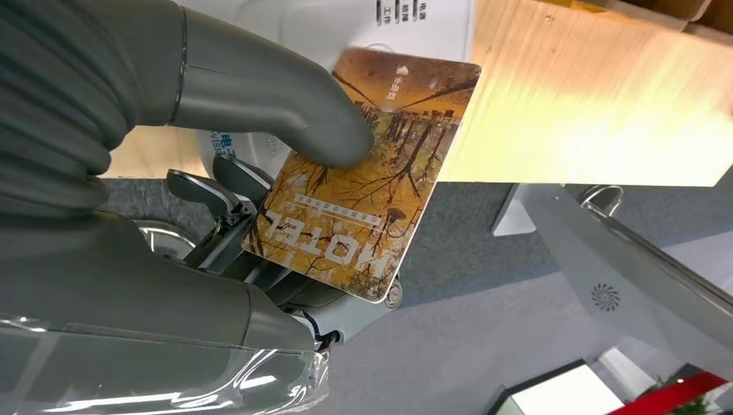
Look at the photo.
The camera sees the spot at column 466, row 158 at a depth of 0.26 m.
